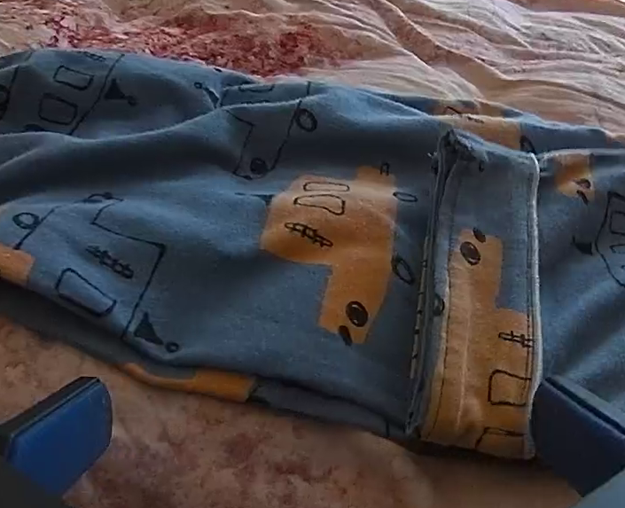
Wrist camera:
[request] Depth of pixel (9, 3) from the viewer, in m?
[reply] About 0.373 m.
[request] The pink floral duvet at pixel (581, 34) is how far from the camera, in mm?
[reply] Somewhere near 538 mm.
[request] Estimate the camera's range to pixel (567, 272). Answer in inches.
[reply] 8.3 in from the camera.
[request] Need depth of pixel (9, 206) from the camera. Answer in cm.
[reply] Approximately 19.3 cm.
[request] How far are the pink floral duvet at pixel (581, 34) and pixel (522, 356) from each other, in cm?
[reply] 46.7 cm
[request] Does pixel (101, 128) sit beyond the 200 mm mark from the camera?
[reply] Yes.
